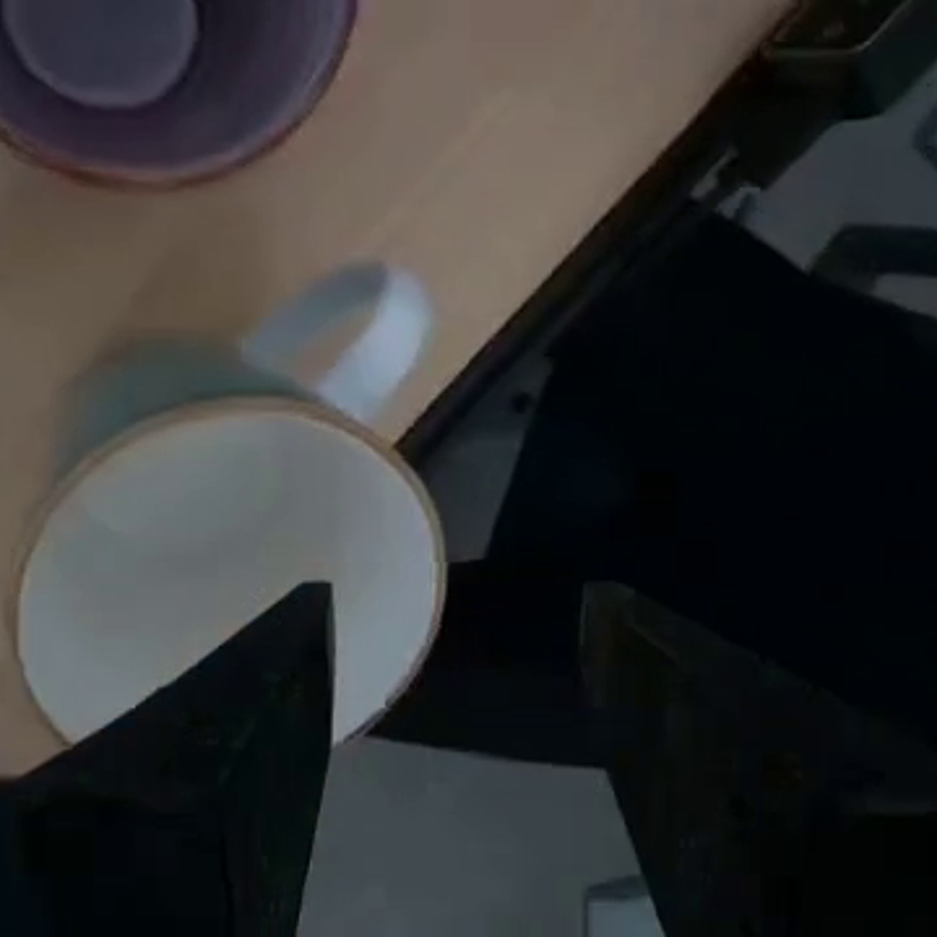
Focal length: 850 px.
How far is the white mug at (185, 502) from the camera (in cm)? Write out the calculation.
Actual span ~ 8.2 cm
Edge pixels: (48, 502), (428, 502)
Apparent span = 428 - 48 = 380 px
Depth = focal length * actual span / apparent span = 850 * 8.2 / 380 = 18.3 cm
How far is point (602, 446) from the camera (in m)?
0.359
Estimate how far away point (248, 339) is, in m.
0.289
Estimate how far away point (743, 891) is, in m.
0.068
